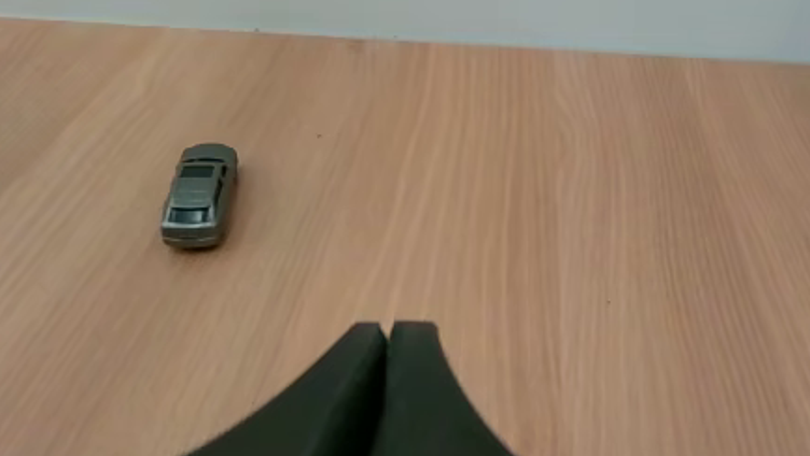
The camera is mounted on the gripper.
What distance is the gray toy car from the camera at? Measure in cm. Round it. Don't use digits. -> thirty-one centimetres
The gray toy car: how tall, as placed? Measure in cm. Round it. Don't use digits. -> two centimetres
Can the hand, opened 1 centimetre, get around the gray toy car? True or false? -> false
